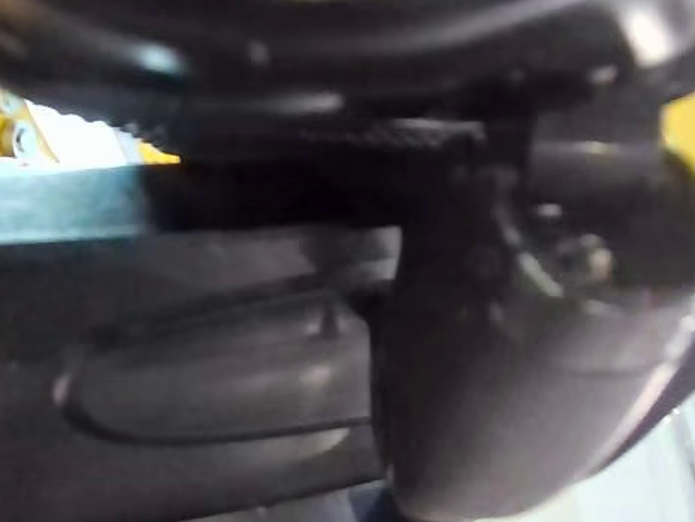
Which one is more in the foreground, the surface at column 502, row 162 or the surface at column 136, row 356?

Pretty sure it's the surface at column 502, row 162.

At what distance from the camera does the surface at column 304, row 199 appear?

About 8 cm from the camera.

What's the range from the camera to the surface at column 546, row 428?

6 cm or so.

Is the distance from the camera to the surface at column 177, row 80 smaller than the distance from the camera to the surface at column 69, row 441?

Yes

Estimate how far the surface at column 502, row 162 lies from the surface at column 177, row 80 in the physical scene.

Around 4 cm, point to point.

